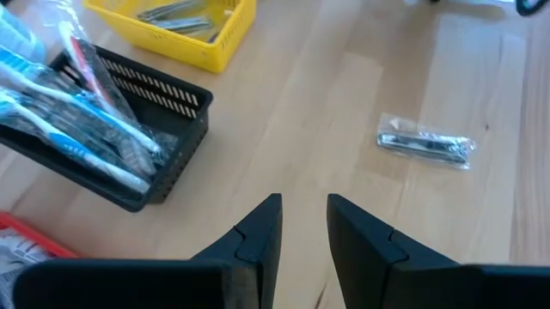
If this photo were rotated a quarter turn anticlockwise, which part would the toothbrush at 64,142 end up in, bottom or top?
Answer: bottom
Turn this photo upside down. Is the toothbrush at 64,142 then to the left or right of the gripper?
Answer: right
